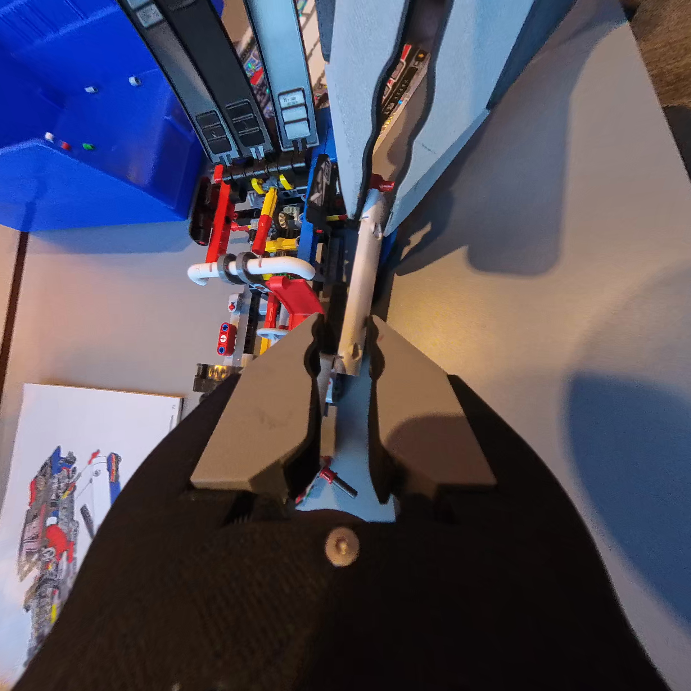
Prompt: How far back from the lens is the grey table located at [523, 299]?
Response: Maybe 16.5cm.

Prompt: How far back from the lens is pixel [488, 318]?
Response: Maybe 16.9cm.

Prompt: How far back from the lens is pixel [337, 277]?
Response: Maybe 19.9cm.

